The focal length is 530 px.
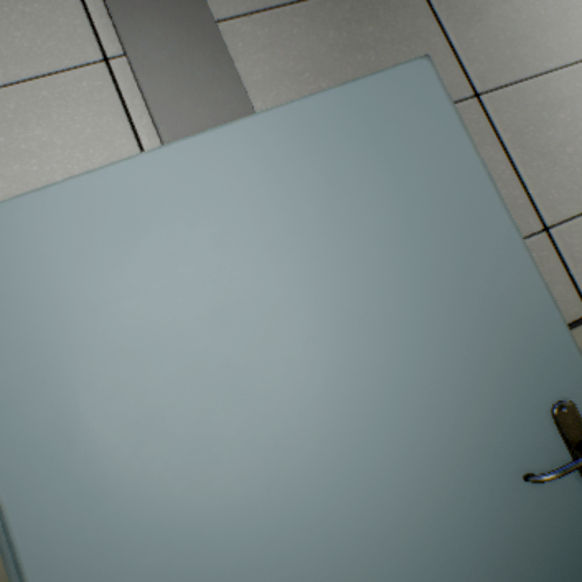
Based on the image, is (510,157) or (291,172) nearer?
(291,172)

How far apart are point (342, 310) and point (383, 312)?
11 cm

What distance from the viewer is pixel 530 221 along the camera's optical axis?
1.82 m

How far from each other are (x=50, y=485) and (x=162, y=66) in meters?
1.15

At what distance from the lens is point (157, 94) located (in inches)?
56.6

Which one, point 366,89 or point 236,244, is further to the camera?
point 366,89

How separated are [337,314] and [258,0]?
3.42 feet

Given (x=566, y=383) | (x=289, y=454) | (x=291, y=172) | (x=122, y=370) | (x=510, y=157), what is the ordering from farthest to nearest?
(x=510, y=157)
(x=566, y=383)
(x=291, y=172)
(x=289, y=454)
(x=122, y=370)

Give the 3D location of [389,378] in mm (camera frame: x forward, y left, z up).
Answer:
(1378, -226, -206)

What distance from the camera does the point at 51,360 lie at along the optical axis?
117cm

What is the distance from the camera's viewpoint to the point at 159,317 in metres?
1.25

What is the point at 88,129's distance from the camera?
1.38 meters

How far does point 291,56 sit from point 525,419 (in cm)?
120

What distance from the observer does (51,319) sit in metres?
1.18

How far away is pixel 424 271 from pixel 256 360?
0.49 meters

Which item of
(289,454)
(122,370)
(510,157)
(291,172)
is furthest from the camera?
(510,157)

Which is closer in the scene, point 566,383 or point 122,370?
point 122,370

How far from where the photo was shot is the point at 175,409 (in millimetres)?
1233

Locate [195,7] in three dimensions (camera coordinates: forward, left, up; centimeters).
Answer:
(152, 29, 87)

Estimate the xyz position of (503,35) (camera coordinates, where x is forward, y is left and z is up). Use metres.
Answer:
(1.92, -0.72, 0.90)

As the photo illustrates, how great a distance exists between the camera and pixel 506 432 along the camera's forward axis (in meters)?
1.44

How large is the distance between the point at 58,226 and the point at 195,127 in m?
0.50

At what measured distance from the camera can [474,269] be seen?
1.47 m
